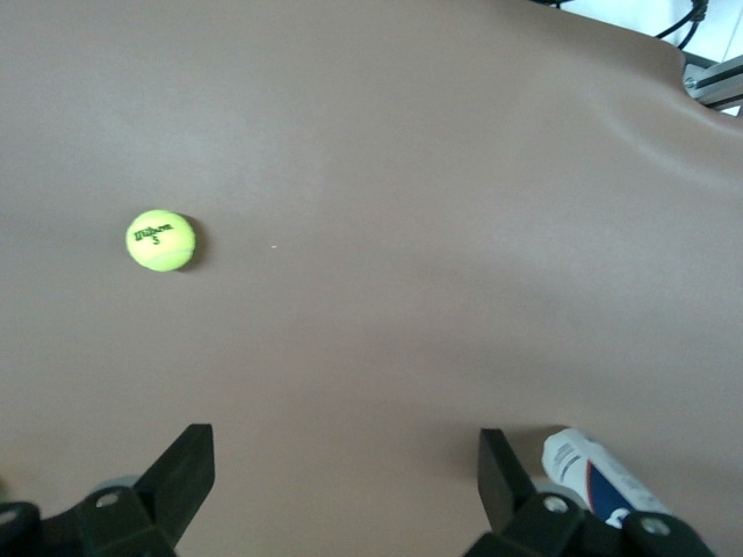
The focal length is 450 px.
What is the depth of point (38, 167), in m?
0.522
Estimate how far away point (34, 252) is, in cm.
53.6
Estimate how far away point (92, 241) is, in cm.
53.7
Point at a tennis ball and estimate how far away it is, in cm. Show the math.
Location: (160, 238)
Edges: (160, 210), (160, 270)
Apparent span = 270 - 210 = 60 px
Actual span ≈ 6.6 cm
Distance from the camera = focal length * actual span / apparent span = 450 * 6.6 / 60 = 49.5 cm
